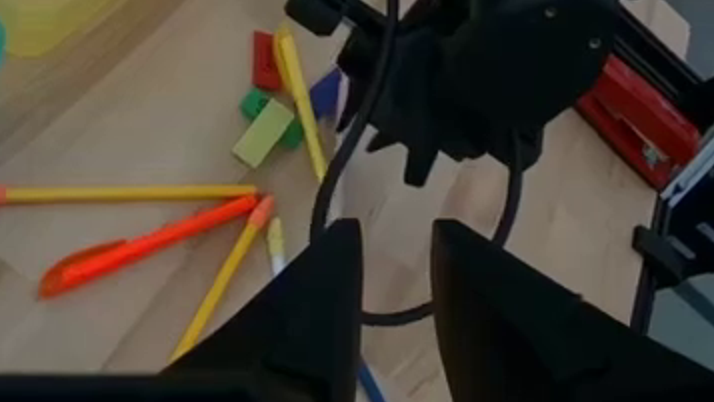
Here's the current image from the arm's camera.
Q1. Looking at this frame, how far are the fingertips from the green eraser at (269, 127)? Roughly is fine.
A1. 347 mm

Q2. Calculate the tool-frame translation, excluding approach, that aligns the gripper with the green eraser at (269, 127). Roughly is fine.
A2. left by 65 mm, then down by 88 mm

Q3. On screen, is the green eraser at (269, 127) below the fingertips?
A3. no

